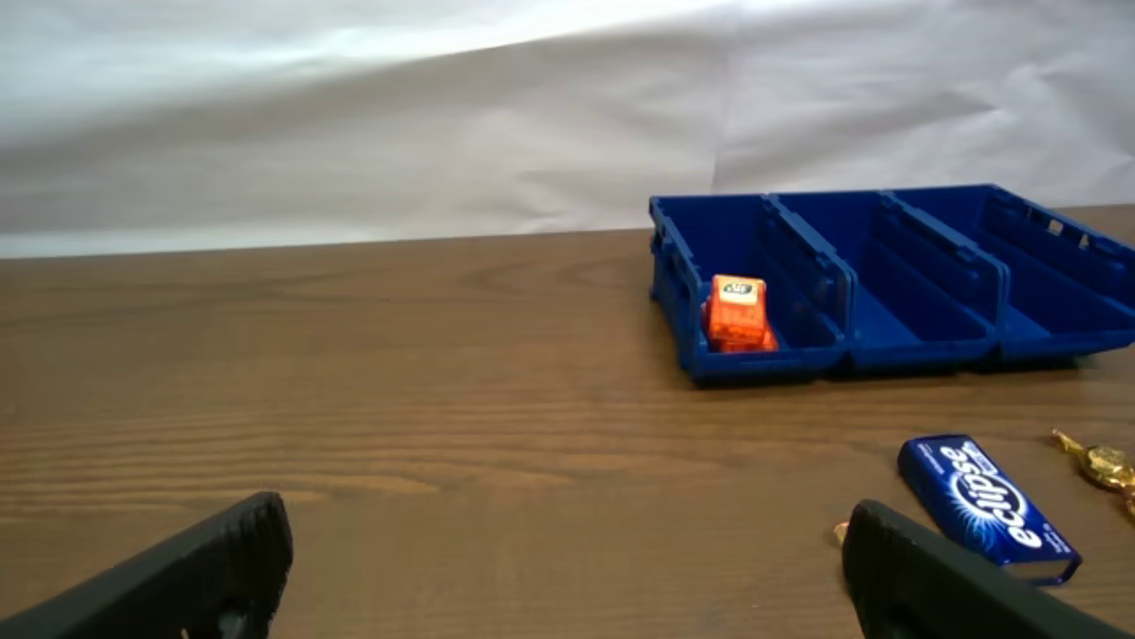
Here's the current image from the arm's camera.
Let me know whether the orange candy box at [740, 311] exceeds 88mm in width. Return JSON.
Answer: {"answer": false}
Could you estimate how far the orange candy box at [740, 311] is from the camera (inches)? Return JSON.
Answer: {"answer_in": 15.3}
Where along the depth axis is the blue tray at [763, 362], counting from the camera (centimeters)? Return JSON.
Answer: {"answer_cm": 37.1}
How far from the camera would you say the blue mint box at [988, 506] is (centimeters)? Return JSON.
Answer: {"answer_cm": 27.3}
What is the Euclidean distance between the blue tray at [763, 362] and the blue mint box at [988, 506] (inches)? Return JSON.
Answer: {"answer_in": 5.4}
